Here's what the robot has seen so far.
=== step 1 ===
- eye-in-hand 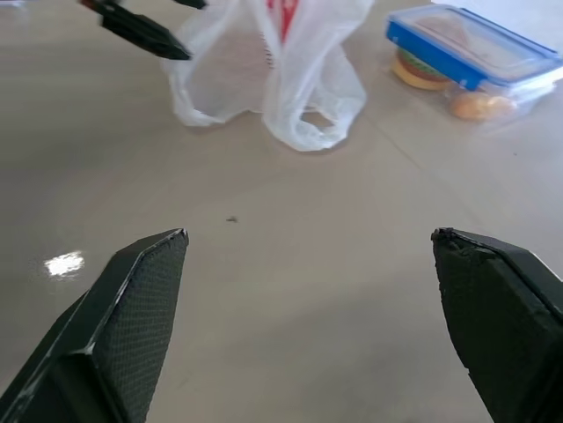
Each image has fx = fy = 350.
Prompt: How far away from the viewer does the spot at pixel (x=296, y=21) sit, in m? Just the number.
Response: 0.364

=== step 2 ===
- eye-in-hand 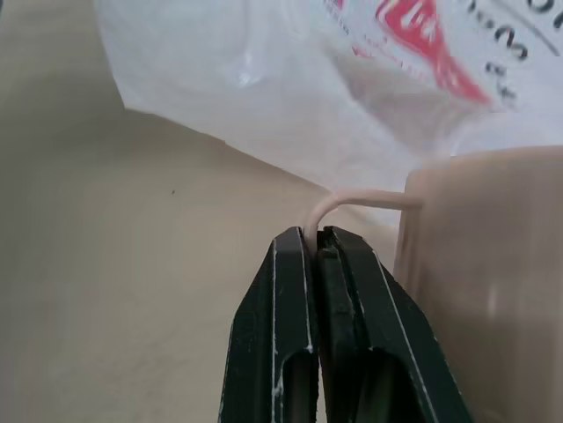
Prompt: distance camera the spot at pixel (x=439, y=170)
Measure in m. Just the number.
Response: 0.093

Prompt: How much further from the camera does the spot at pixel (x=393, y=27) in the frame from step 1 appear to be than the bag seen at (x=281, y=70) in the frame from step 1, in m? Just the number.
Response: 0.079

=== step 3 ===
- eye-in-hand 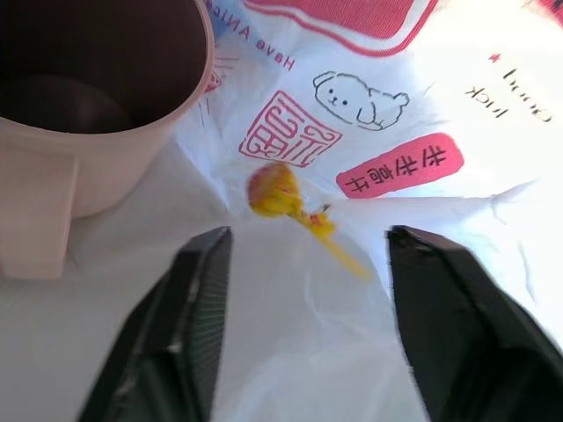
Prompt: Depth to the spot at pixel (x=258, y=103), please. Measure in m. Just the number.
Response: 0.213

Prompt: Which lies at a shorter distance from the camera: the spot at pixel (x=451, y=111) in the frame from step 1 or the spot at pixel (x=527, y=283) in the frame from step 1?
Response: spot at pixel (x=527, y=283) in the frame from step 1

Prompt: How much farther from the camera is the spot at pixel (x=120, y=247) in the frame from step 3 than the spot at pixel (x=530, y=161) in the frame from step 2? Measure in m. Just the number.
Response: 0.100

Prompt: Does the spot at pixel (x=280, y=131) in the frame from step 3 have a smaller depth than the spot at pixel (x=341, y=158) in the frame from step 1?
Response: Yep

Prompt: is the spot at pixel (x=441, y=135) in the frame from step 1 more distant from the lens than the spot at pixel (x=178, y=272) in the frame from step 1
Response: Yep

